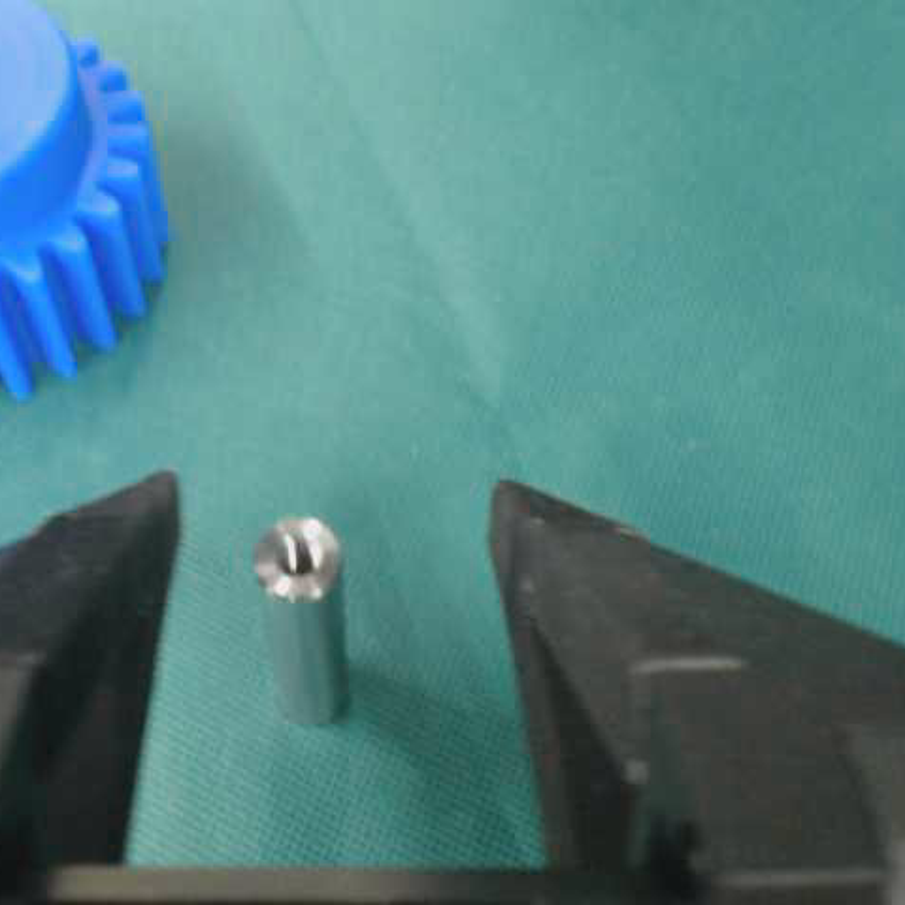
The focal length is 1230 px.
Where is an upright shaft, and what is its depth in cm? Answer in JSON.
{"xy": [300, 619], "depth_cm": 16.5}
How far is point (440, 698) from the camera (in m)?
0.198
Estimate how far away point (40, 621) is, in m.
0.104
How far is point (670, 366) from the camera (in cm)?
23.1
